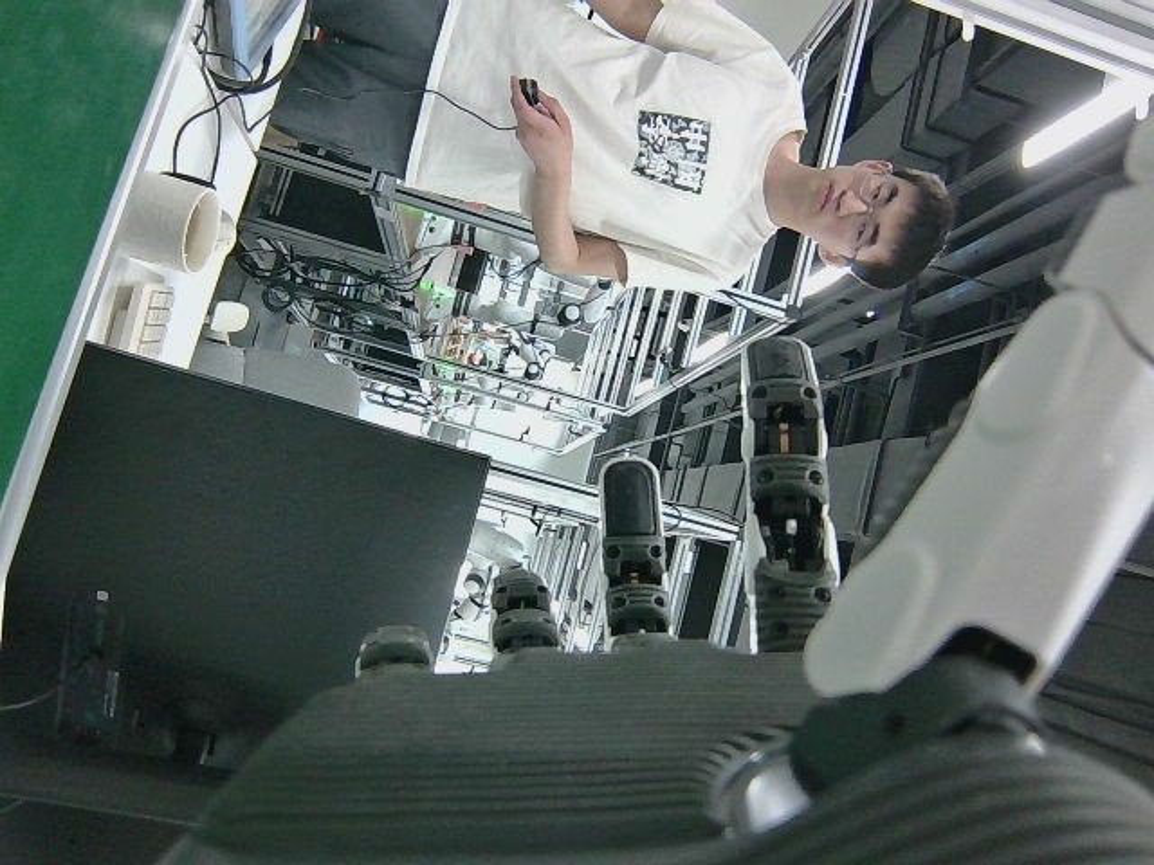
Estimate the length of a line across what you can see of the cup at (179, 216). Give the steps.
Real size ≈ 8.7 cm
Edge pixels: (166, 265), (191, 178)
Size in pixels = √((191 - 166)² + (265 - 178)²) = 91 px
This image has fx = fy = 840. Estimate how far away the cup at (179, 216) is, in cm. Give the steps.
Depth = focal length × real size / size in pixels = 840 × 8.7 / 91 = 80.3 cm
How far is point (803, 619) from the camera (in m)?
0.19
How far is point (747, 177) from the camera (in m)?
1.50
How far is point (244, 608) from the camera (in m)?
0.61
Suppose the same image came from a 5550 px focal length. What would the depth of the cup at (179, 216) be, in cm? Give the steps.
Depth = focal length × real size / size in pixels = 5550 × 8.7 / 91 = 530.6 cm
